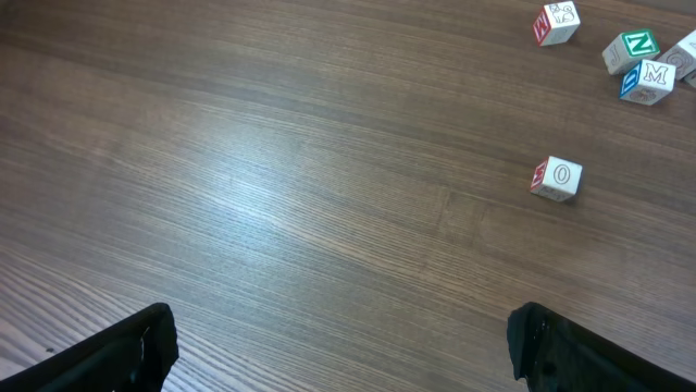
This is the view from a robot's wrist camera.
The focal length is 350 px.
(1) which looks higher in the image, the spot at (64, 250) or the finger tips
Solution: In the image, the spot at (64, 250) appears higher than the finger tips.
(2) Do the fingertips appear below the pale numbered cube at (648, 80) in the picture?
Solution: Yes.
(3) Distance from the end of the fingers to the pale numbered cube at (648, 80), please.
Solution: About 0.427 m from the pale numbered cube at (648, 80).
